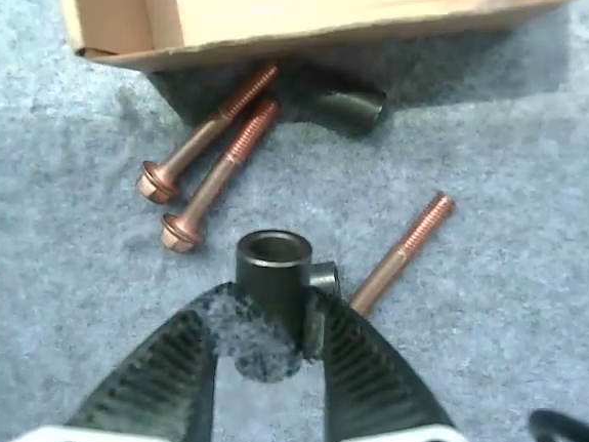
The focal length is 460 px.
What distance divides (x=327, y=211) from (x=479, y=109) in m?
0.073

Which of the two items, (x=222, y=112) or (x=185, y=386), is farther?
(x=222, y=112)

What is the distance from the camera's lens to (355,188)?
7.61 inches

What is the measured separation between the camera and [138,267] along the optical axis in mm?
211

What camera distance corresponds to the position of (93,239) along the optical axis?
21.0 cm

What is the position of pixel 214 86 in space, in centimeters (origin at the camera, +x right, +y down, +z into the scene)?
(-3.3, -5.5, 18.9)

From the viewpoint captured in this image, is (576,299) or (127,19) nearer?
(127,19)

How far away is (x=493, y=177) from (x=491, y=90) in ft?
0.113

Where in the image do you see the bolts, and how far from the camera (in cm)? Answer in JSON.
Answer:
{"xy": [213, 128], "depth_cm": 18.4}

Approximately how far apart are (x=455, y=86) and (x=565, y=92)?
4.2cm

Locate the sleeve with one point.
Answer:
(275, 263)

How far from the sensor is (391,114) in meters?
0.185

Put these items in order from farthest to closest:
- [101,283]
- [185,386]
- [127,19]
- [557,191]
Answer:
[101,283] → [557,191] → [127,19] → [185,386]

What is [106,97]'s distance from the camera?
0.636 ft

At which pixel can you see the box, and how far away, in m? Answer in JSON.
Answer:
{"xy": [314, 35], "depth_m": 0.137}

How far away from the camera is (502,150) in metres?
0.184

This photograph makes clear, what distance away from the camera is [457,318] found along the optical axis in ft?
0.663

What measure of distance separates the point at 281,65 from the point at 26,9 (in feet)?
0.354

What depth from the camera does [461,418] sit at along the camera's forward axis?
0.212 metres

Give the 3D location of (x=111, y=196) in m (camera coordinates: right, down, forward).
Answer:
(-0.081, -0.011, 0.204)
